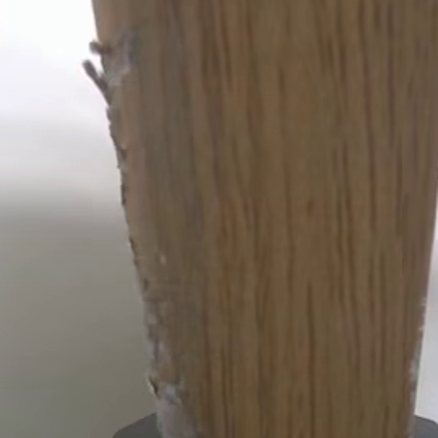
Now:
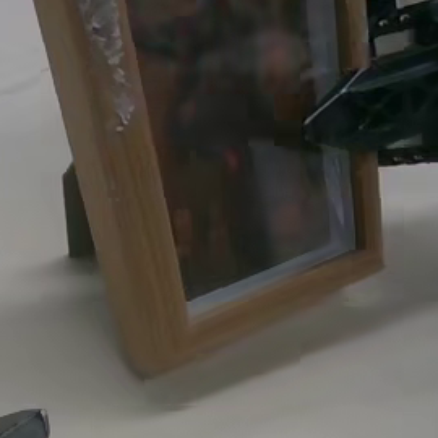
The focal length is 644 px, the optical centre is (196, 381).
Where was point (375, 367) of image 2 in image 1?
hidden
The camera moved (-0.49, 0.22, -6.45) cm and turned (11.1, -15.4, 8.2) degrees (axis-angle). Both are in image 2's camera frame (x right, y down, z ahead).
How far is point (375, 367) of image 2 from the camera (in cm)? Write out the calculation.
Match in image 1: hidden, so can't triangulate
Depth ≈ 27.5 cm
